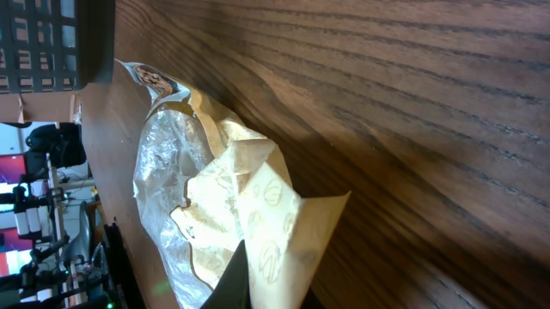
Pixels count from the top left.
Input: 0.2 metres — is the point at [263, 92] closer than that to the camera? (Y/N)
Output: Y
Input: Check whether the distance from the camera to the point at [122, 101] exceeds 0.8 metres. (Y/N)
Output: N
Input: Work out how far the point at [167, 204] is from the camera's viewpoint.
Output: approx. 0.164 metres
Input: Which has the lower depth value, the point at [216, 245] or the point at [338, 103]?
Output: the point at [338, 103]
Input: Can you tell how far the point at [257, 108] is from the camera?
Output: approx. 0.153 metres
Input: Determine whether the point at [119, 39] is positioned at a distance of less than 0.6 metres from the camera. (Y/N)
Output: Y
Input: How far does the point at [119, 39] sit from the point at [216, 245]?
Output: approx. 0.357 metres
